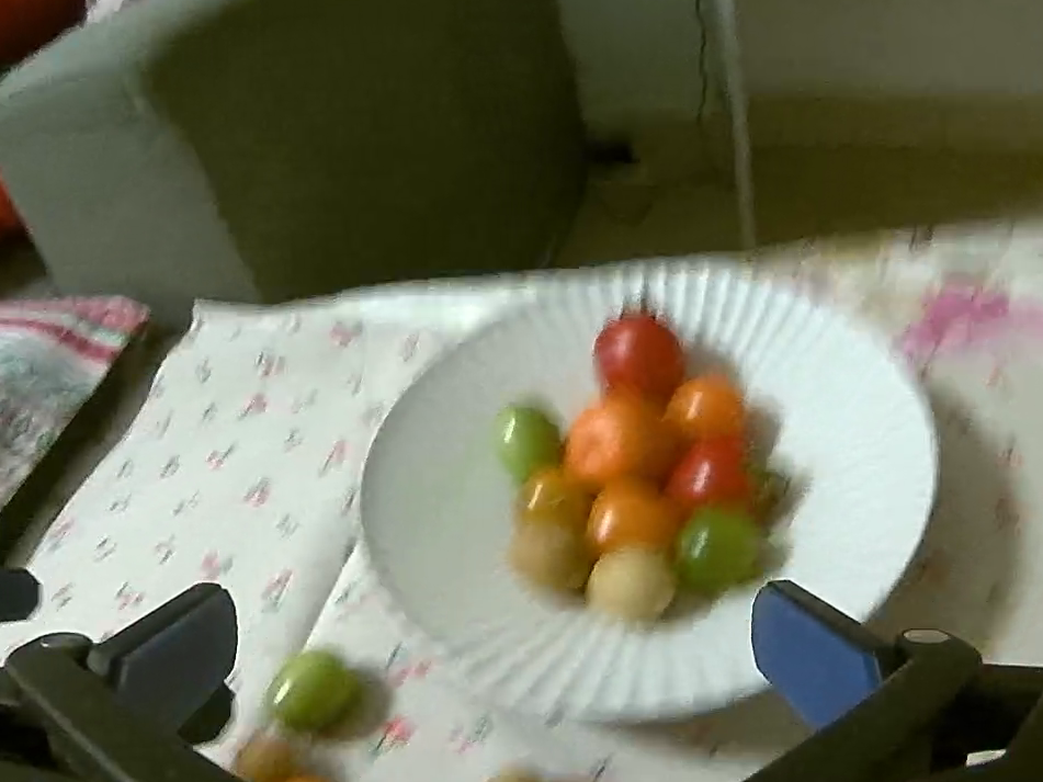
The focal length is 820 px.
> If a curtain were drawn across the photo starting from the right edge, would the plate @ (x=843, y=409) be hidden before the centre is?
yes
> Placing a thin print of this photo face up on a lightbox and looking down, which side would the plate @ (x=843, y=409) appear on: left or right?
right
